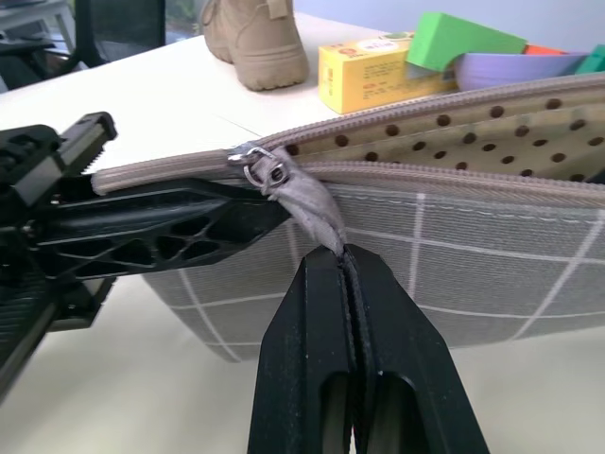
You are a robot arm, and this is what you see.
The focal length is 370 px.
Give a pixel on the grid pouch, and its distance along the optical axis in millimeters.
(x=444, y=275), 117 millimetres
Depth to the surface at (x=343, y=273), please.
about 82 millimetres
